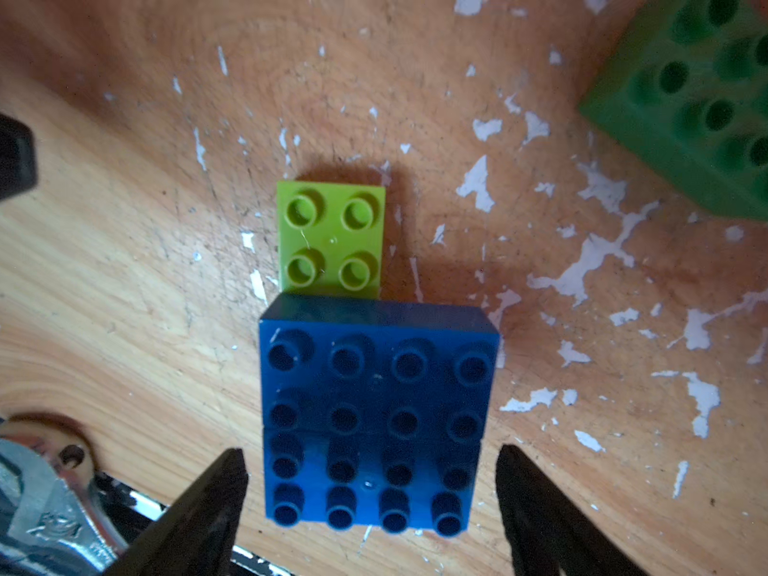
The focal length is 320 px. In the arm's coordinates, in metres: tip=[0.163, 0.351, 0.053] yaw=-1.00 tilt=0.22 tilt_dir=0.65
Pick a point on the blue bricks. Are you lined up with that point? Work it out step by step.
Blue bricks: pixel (378, 414)
Spot straight below the gripper: (376, 454)
Error right in the image ≈ 0.001 m
Error up in the image ≈ 0.012 m
Image right, in the arm's axes = (cos(yaw), sin(yaw)) = (cos(-1.00), sin(-1.00)) = (0.540, -0.841)
Image up, in the arm's axes = (-sin(yaw), cos(yaw)) = (0.841, 0.540)
Move = error right × image right + error up × image up = 0.001 × (0.540, -0.841) + 0.012 × (0.841, 0.540) = (0.011, 0.006) m
Target = tip + move = (0.163, 0.351) + (0.011, 0.006) = (0.174, 0.357) m
Length of the move = √(0.011² + 0.006²) = 0.013 m
Lined up (within 0.02 m)? 0.013 < 0.02, so yes
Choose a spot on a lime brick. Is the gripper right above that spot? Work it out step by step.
Lime brick: pixel (331, 234)
Spot straight below the gripper: (376, 454)
Error right in the image ≈ -0.015 m
Error up in the image ≈ 0.060 m
Image right, in the arm's axes = (cos(yaw), sin(yaw)) = (cos(-1.00), sin(-1.00)) = (0.540, -0.841)
Image up, in the arm's axes = (-sin(yaw), cos(yaw)) = (0.841, 0.540)
Move = error right × image right + error up × image up = -0.015 × (0.540, -0.841) + 0.060 × (0.841, 0.540) = (0.042, 0.045) m
Target = tip + move = (0.163, 0.351) + (0.042, 0.045) = (0.205, 0.396) m
Length of the move = √(0.042² + 0.045²) = 0.062 m
Lined up (within 0.02 m)? 0.062 ≥ 0.02, so no
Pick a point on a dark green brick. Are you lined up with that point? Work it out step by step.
Dark green brick: pixel (729, 105)
Spot straight below the gripper: (376, 454)
Error right in the image ≈ 0.092 m
Error up in the image ≈ 0.094 m
Image right, in the arm's axes = (cos(yaw), sin(yaw)) = (cos(-1.00), sin(-1.00)) = (0.540, -0.841)
Image up, in the arm's axes = (-sin(yaw), cos(yaw)) = (0.841, 0.540)
Move = error right × image right + error up × image up = 0.092 × (0.540, -0.841) + 0.094 × (0.841, 0.540) = (0.129, -0.027) m
Target = tip + move = (0.163, 0.351) + (0.129, -0.027) = (0.292, 0.324) m
Length of the move = √(0.129² + (-0.027)²) = 0.132 m
Lined up (within 0.02 m)? 0.132 ≥ 0.02, so no
